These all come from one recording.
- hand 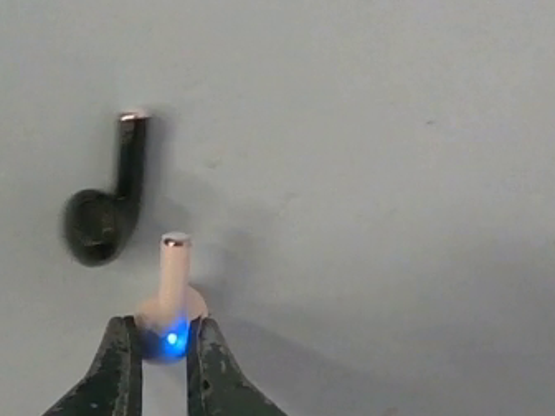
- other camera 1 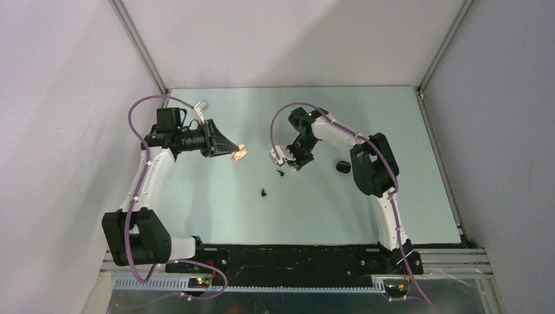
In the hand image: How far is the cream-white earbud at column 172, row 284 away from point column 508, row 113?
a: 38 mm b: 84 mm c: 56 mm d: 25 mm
b: 84 mm
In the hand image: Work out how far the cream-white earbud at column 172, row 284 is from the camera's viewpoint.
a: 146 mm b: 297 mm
a: 146 mm
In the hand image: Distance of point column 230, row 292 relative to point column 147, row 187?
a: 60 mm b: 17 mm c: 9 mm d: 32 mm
d: 32 mm
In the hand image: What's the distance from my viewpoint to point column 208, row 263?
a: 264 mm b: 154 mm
b: 154 mm
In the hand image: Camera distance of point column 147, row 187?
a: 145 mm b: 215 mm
a: 145 mm
